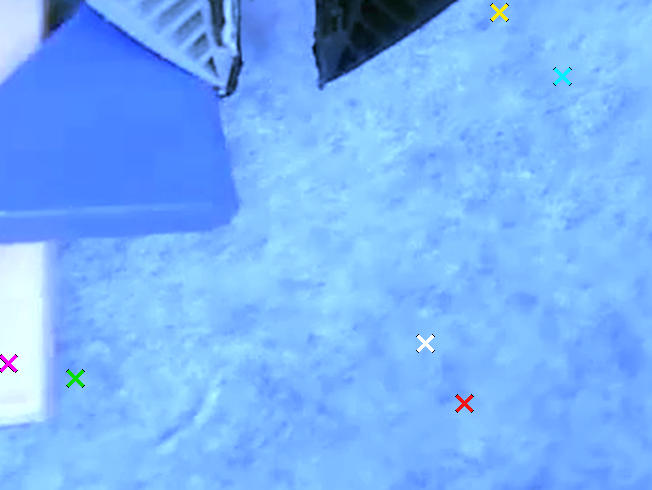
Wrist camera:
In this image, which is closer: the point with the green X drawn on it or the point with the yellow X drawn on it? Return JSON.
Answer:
{"estimate": "point with the green X drawn on it"}
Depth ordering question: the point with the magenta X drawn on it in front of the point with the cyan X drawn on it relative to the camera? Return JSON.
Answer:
{"estimate": true}
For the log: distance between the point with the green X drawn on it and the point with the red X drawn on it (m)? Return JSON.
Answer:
{"estimate_m": 0.052}
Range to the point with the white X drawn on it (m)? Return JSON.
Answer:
{"estimate_m": 0.118}
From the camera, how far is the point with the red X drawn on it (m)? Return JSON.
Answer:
{"estimate_m": 0.116}
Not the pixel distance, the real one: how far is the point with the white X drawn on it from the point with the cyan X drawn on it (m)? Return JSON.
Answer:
{"estimate_m": 0.048}
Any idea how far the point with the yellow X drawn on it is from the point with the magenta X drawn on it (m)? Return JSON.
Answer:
{"estimate_m": 0.091}
